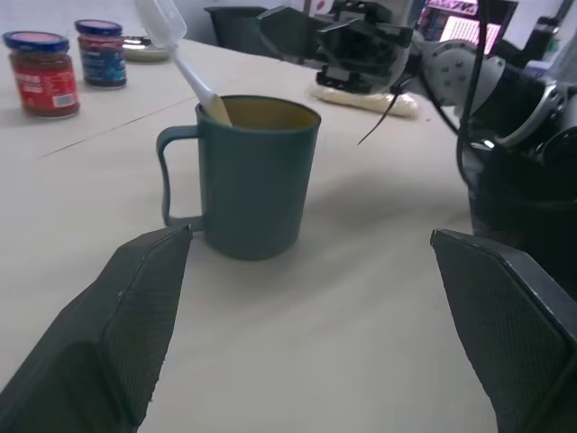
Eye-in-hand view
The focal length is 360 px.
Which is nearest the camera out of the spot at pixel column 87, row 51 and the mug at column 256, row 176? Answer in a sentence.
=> Of the spot at pixel column 87, row 51 and the mug at column 256, row 176, the lower depth value goes to the mug at column 256, row 176.
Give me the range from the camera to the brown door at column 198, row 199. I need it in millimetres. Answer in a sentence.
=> I can't see the brown door here.
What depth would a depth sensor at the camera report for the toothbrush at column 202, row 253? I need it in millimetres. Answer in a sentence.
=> I don't see any toothbrush in this image.
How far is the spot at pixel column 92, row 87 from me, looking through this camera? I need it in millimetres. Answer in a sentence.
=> The spot at pixel column 92, row 87 sits 498 millimeters from the camera.
